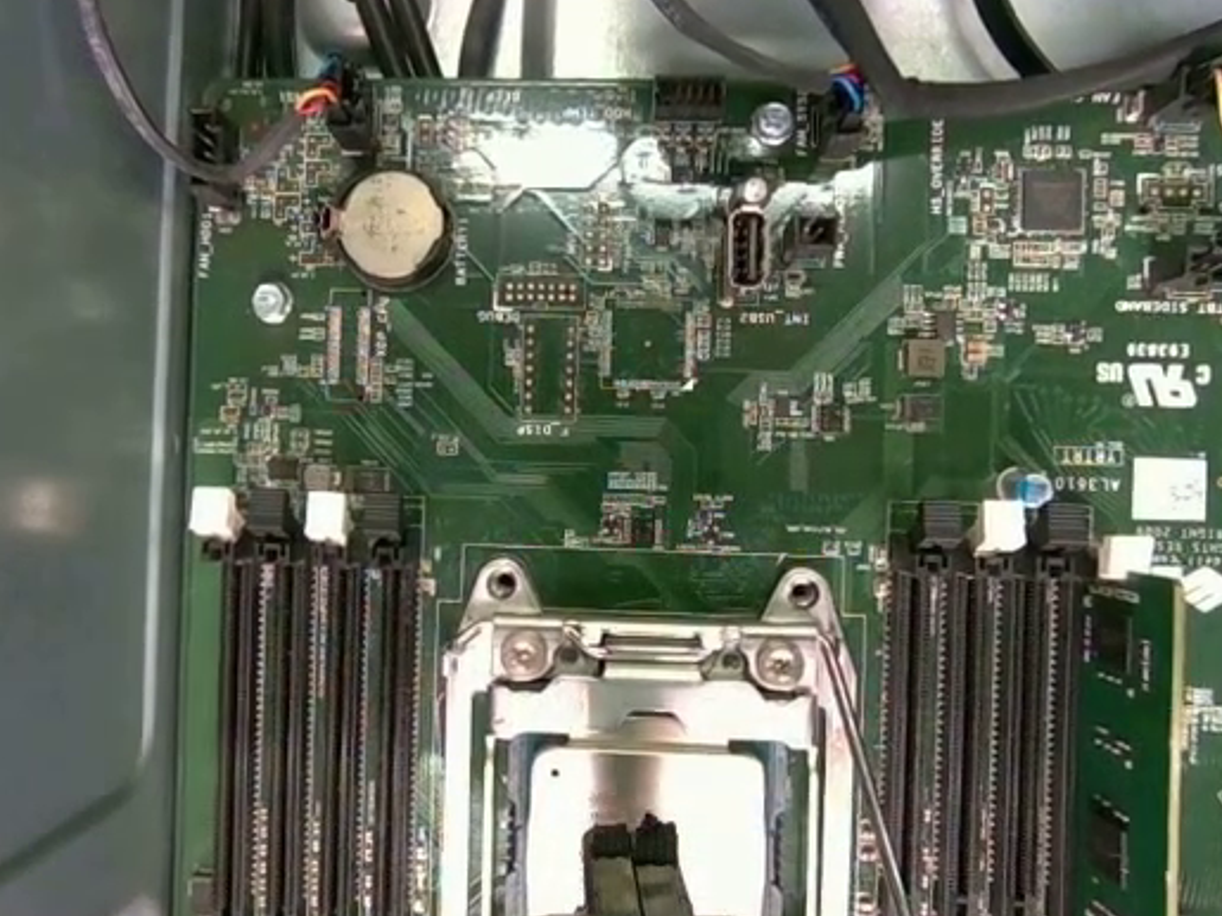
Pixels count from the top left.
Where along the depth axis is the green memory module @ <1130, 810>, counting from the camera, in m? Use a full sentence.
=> The estimated depth of the green memory module @ <1130, 810> from the camera is 0.149 metres.
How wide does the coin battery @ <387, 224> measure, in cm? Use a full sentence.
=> A gripper closing on the coin battery @ <387, 224> needs an opening of about 2.3 centimetres.
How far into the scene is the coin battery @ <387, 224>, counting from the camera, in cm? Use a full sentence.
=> The camera sees the coin battery @ <387, 224> at a depth of 17.4 centimetres.
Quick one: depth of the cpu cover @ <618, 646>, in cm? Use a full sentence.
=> The z-distance from the camera to the cpu cover @ <618, 646> is 17.0 centimetres.
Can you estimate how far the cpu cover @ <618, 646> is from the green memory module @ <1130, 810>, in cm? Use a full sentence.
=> Between the green memory module @ <1130, 810> and the cpu cover @ <618, 646>, the distance is 8.7 centimetres.
